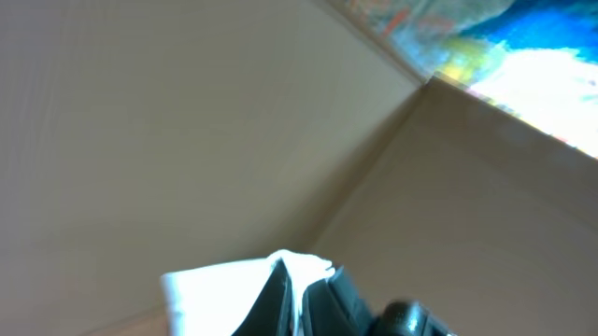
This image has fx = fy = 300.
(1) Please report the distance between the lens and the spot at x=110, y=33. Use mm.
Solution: It's about 303 mm away.
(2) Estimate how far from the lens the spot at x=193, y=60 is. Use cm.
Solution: Maybe 37.8 cm.
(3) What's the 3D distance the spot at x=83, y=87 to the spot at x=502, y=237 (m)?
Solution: About 0.897 m apart.
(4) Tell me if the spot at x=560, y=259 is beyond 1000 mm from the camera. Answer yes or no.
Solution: no
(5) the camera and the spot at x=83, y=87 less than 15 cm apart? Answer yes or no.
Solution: no
